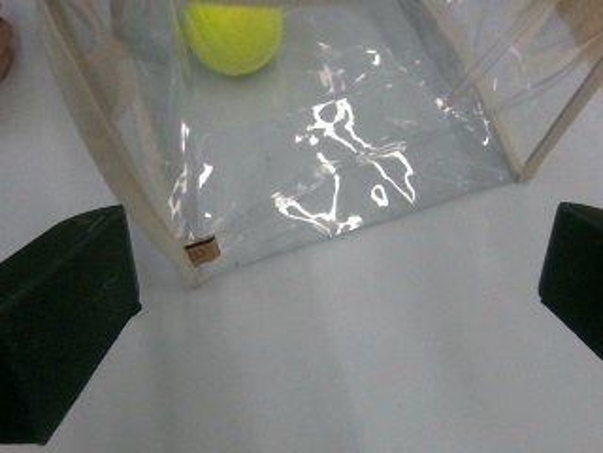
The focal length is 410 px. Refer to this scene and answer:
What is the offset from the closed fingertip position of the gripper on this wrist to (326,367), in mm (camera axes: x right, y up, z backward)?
(5, -82, -144)

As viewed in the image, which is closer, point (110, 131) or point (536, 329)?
point (110, 131)

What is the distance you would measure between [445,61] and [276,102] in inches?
5.45

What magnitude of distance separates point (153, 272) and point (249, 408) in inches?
4.20

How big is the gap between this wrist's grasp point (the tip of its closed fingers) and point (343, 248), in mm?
167

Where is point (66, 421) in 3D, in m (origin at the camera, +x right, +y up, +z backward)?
(-0.140, -0.117, -0.246)

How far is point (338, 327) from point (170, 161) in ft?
0.539

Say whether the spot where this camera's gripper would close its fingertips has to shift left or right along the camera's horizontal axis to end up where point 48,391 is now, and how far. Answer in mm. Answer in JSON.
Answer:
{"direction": "left", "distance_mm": 48}

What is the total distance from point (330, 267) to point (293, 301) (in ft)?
0.110

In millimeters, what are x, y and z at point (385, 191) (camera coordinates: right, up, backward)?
(60, 25, -290)

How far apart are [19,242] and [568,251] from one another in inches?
12.34

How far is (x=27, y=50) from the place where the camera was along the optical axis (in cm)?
31.9

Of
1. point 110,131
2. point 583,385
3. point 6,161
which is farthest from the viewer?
point 6,161

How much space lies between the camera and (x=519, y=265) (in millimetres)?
275

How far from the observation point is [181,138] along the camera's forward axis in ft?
0.994

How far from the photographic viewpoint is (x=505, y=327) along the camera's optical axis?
0.263 meters

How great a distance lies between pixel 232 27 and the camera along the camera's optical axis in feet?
0.860

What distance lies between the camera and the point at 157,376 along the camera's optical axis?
254 mm

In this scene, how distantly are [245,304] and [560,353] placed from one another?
8.07 inches

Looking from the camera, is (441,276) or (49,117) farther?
(49,117)

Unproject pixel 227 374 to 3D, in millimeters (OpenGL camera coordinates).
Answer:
(-46, -92, -255)

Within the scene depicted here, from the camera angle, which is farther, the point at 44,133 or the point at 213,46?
the point at 44,133

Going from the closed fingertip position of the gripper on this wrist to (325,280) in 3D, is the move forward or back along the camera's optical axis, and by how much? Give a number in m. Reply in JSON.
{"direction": "forward", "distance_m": 0.160}

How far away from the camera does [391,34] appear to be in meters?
0.329

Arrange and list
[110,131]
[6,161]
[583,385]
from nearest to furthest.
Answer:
[110,131] < [583,385] < [6,161]

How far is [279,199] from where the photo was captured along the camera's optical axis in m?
0.288

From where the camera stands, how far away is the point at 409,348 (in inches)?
10.22
